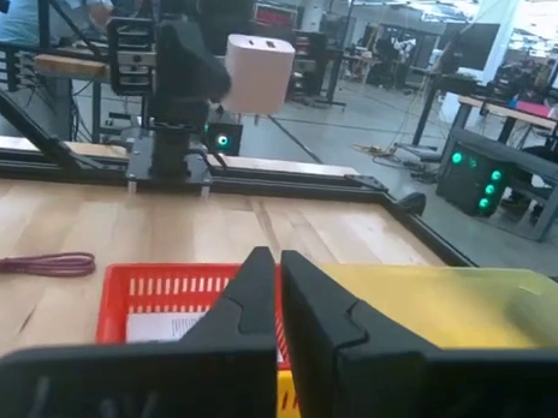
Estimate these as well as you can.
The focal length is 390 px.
What distance is point (462, 113) from the camera at? Answer in m. Return JSON.

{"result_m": 3.75}

How much extra depth does point (429, 101) have over point (557, 41)? Answer in m. Return JSON.

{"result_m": 0.85}

camera to point (429, 23) longer than camera to point (256, 284)? Return JSON.

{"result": true}

closer to camera: point (89, 69) or point (381, 43)? Return JSON.

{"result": "point (89, 69)"}

